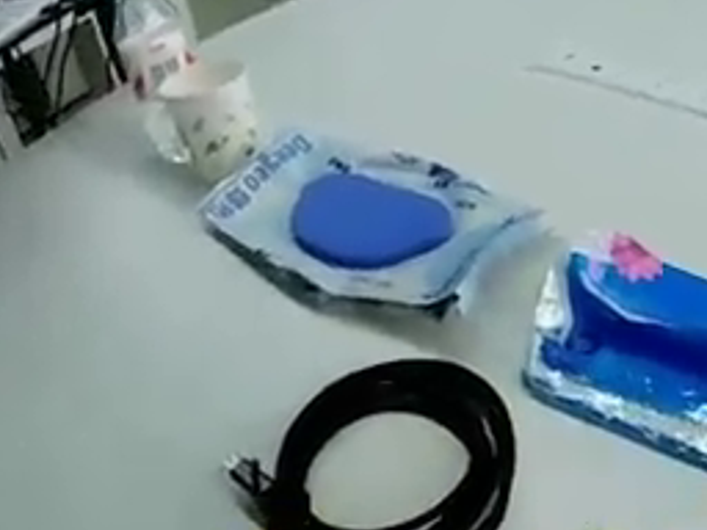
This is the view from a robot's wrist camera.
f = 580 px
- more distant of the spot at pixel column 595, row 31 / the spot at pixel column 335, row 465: spot at pixel column 595, row 31
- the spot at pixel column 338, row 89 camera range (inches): 20.6
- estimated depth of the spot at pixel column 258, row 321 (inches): 12.5
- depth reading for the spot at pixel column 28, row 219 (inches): 18.5
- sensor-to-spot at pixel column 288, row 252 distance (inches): 13.5
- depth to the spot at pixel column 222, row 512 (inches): 9.2
